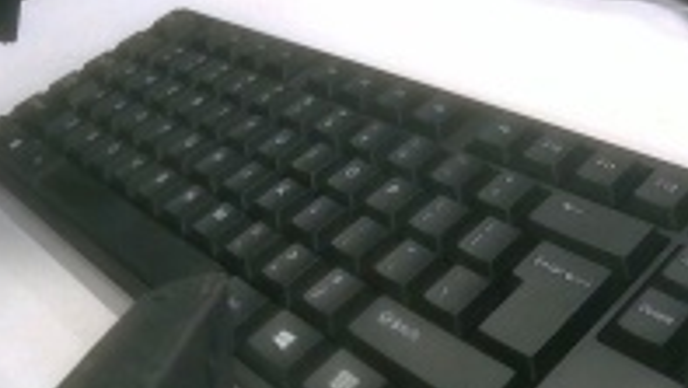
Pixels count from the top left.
I'm trying to tell which is farther from the camera, the spot at 186,148 or the spot at 385,267.
The spot at 186,148.
The spot at 682,15 or the spot at 661,239, which one's closer?
The spot at 661,239.
Find the depth of the spot at 103,19.
470 mm.
Distance, the spot at 682,15 to the spot at 661,239?
160 mm.
Under 700 mm from the camera, the spot at 375,50?
Yes.
How far off is the spot at 445,173 from whoever took this picture?
233 mm.
